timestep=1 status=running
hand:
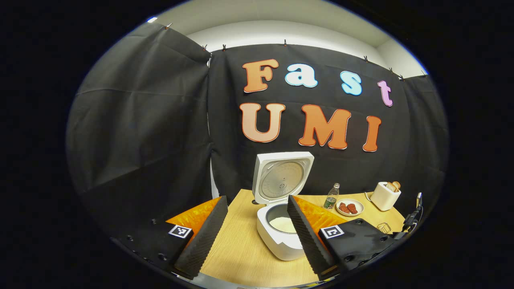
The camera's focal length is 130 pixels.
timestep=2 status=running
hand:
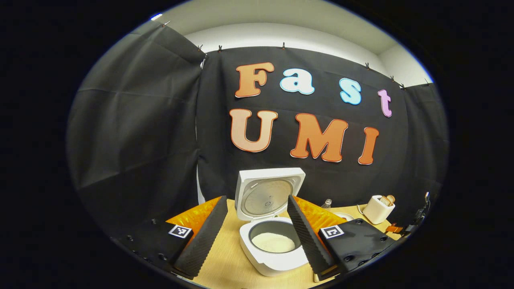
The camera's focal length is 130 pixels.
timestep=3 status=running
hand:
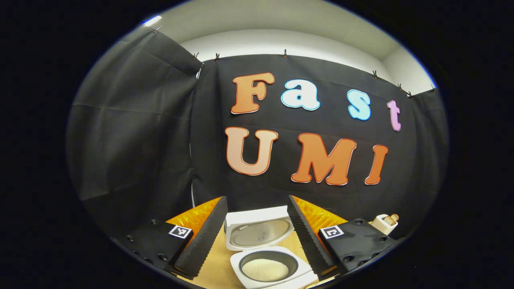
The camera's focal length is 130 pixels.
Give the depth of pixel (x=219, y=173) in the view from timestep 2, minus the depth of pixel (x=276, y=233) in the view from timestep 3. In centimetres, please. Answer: 68.2cm
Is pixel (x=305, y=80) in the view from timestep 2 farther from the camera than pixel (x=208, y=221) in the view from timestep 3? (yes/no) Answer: Yes
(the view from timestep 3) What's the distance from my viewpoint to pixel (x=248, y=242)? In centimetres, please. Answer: 27.8cm
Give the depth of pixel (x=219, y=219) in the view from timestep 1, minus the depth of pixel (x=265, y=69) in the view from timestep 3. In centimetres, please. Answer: -62.1cm
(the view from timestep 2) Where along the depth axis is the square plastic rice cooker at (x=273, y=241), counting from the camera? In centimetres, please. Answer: 38.5cm
